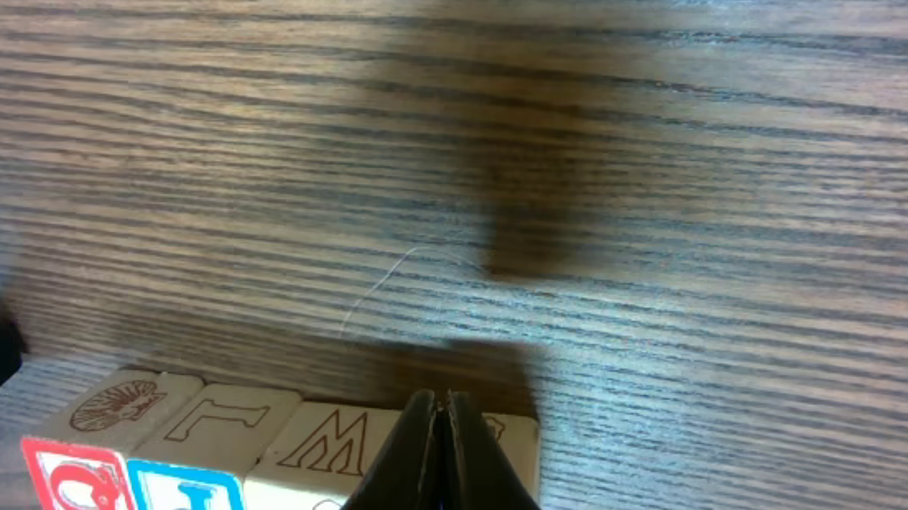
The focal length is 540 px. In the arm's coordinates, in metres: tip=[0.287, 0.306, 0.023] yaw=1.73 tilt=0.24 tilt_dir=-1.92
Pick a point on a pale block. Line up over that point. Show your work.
Pale block: at (303, 481)
Going straight down, the gripper lands at: (467, 334)
Gap right in the picture ≈ -0.030 m
Gap up in the picture ≈ -0.024 m
Picture right, in the arm's axes = (cos(yaw), sin(yaw)) = (cos(1.73), sin(1.73)) = (-0.159, 0.987)
Picture up, in the arm's axes = (-sin(yaw), cos(yaw)) = (-0.987, -0.159)
Move = gap right · picture right + gap up · picture up = -0.030 · (-0.159, 0.987) + (-0.024) · (-0.987, -0.159) = (0.028, -0.026) m
Target = tip + move = (0.287, 0.306) + (0.028, -0.026) = (0.315, 0.280) m
Length of the move = √(0.028² + (-0.026)²) = 0.038 m
Lined up to begin with (within 0.02 m)? 0.038 ≥ 0.02, so no
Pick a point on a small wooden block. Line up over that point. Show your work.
Small wooden block: at (189, 466)
Going straight down, the gripper lands at: (467, 334)
Gap right in the picture ≈ -0.057 m
Gap up in the picture ≈ -0.024 m
Picture right, in the arm's axes = (cos(yaw), sin(yaw)) = (cos(1.73), sin(1.73)) = (-0.159, 0.987)
Picture up, in the arm's axes = (-sin(yaw), cos(yaw)) = (-0.987, -0.159)
Move = gap right · picture right + gap up · picture up = -0.057 · (-0.159, 0.987) + (-0.024) · (-0.987, -0.159) = (0.033, -0.052) m
Target = tip + move = (0.287, 0.306) + (0.033, -0.052) = (0.320, 0.254) m
Length of the move = √(0.033² + (-0.052)²) = 0.062 m
Lined up to begin with (within 0.02 m)? 0.062 ≥ 0.02, so no
